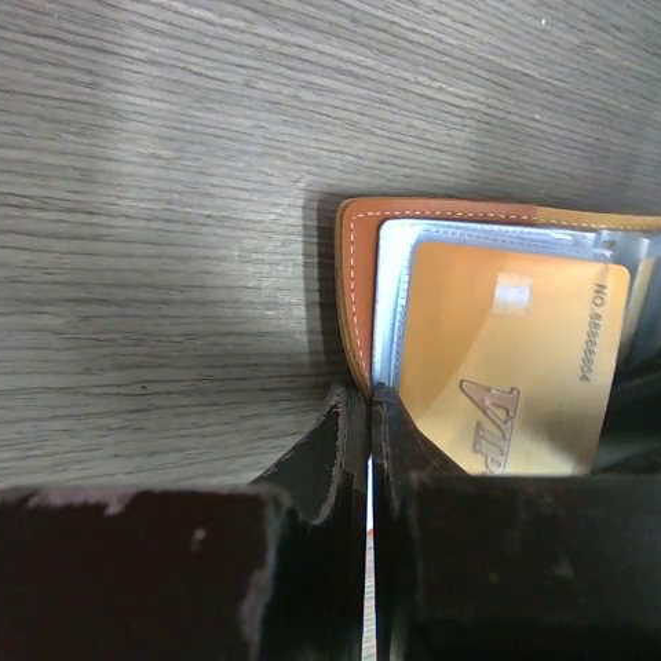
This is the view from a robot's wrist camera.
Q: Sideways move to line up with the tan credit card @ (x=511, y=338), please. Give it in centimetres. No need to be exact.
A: Roughly 4 cm to the right for the tan credit card @ (x=511, y=338).
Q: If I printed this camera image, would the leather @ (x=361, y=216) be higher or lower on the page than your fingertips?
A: In the camera image, the leather @ (x=361, y=216) appears higher than the fingertips.
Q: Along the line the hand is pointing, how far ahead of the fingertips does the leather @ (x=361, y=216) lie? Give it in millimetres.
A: About 26 mm along the axis.
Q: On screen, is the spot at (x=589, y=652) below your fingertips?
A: Yes.
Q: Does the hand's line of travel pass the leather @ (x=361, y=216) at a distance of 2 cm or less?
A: No
